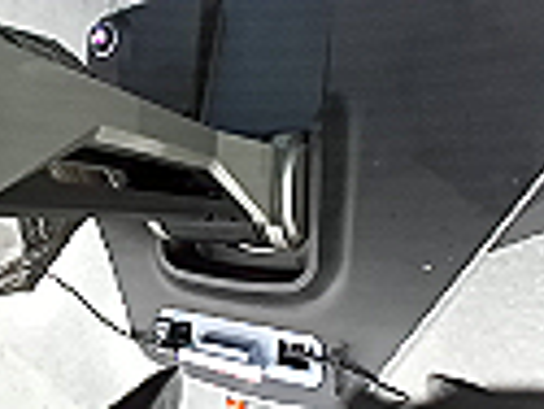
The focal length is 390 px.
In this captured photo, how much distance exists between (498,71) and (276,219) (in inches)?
10.13

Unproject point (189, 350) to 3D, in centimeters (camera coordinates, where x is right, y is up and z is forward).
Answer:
(-10.2, -18.1, 48.1)

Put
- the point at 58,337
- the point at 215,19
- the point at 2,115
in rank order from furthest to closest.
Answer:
the point at 58,337 → the point at 215,19 → the point at 2,115

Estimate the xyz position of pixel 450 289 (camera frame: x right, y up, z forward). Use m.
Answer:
(0.166, -0.079, 0.375)

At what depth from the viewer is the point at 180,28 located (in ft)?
1.834

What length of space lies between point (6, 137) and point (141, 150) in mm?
83

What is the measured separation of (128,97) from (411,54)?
1.028 feet

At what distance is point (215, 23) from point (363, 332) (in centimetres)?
44.5

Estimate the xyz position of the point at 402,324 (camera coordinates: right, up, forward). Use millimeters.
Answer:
(126, -117, 389)

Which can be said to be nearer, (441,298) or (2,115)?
(2,115)

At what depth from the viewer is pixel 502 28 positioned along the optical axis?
15.26 inches

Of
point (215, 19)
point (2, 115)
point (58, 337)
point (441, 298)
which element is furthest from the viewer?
point (58, 337)

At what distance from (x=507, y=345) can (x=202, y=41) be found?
2.127 feet

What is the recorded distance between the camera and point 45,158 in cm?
16.1

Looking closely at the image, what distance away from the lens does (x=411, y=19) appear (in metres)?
0.415

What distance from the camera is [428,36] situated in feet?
1.339

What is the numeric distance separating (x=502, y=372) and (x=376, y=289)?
367 millimetres

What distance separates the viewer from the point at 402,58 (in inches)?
16.30

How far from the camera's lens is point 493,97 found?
0.388 metres

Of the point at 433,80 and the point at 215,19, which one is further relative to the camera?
the point at 215,19

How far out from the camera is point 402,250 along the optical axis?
1.316 feet

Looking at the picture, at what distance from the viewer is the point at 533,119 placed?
375 mm
